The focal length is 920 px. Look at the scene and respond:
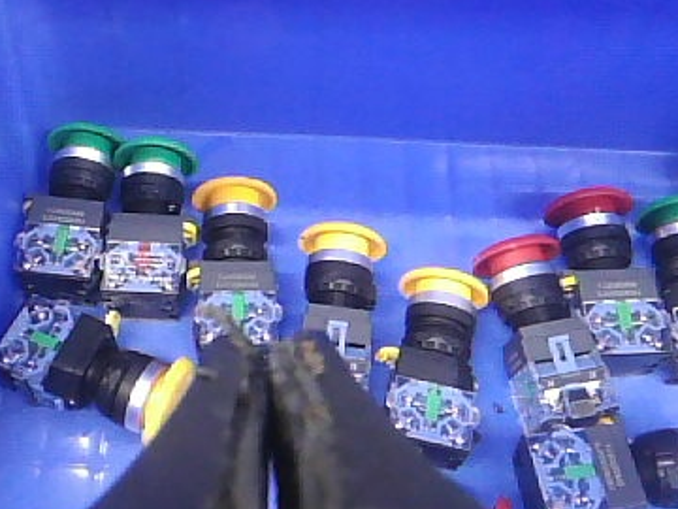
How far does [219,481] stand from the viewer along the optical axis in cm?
7.9

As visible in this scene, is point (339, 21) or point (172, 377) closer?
point (172, 377)

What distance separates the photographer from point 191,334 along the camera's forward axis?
400mm

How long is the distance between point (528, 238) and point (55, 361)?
0.656ft

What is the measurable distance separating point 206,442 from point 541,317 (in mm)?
316

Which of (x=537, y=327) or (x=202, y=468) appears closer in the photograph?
(x=202, y=468)

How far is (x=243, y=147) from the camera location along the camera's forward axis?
1.475 feet

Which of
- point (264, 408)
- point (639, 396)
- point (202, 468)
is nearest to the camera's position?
point (202, 468)

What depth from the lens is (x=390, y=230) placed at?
43.7 cm

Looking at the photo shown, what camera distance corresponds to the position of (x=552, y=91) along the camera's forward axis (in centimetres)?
42.9

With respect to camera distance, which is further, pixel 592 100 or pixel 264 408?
pixel 592 100

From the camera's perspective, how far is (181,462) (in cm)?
8.3

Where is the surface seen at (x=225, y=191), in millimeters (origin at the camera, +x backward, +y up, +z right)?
(-403, 28, -50)

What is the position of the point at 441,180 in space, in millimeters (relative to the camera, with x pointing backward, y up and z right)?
(-452, 36, 50)

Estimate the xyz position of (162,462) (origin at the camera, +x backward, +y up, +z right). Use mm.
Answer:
(-83, -19, -16)

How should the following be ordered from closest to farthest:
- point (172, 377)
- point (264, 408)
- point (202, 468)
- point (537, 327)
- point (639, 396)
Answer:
point (202, 468), point (264, 408), point (172, 377), point (537, 327), point (639, 396)

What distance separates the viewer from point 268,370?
0.11 metres

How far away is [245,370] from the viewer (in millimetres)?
106

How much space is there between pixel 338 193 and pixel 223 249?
0.250 ft

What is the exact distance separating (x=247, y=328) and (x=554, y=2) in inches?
7.21

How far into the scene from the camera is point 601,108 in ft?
1.44

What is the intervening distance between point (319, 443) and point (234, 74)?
0.34 m

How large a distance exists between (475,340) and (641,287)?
72 millimetres
